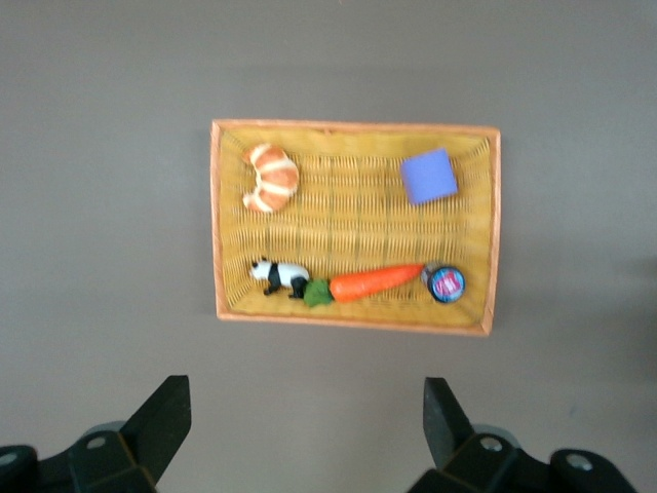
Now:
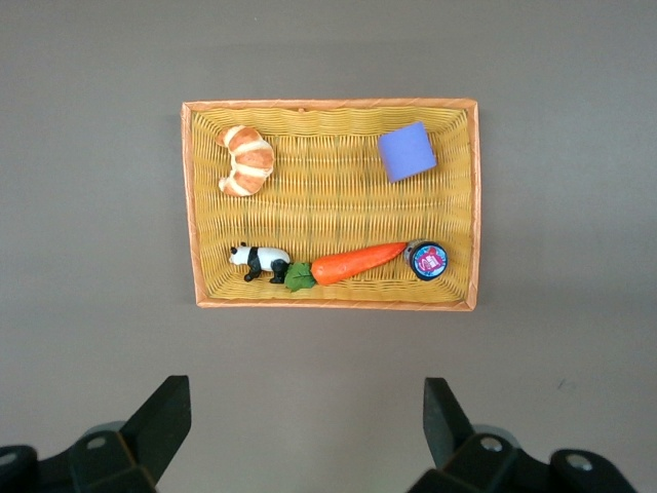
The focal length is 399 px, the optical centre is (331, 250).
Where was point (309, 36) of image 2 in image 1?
[337, 59]
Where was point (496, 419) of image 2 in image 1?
hidden
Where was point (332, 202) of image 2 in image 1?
[352, 222]
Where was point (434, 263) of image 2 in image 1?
[452, 286]
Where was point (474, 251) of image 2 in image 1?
[492, 276]
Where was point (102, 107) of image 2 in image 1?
[133, 120]
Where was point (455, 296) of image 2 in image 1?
[471, 319]
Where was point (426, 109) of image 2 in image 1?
[449, 136]
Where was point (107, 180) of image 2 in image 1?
[134, 191]
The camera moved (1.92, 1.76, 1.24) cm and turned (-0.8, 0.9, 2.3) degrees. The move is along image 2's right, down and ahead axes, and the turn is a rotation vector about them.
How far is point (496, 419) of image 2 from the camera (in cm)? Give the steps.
In image 1: hidden, so can't triangulate
Estimated depth: about 62.2 cm
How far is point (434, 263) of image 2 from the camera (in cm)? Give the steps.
In image 1: (452, 286)
Lens distortion: small
With the camera's turn undone = (452, 286) rotated by (0.8, -0.9, -2.3) degrees = (446, 276)
Parallax in y = 276 - 263 = 13 px
Pixels from centre = 276 - 250 = 26 px
Depth = (focal length * move down - pixels from centre * move ahead) / parallax = (399 * 1.76 - 26 * 1.24) / 13 = (702.24 - 32.24) / 13 = 670 / 13 = 51.5 cm
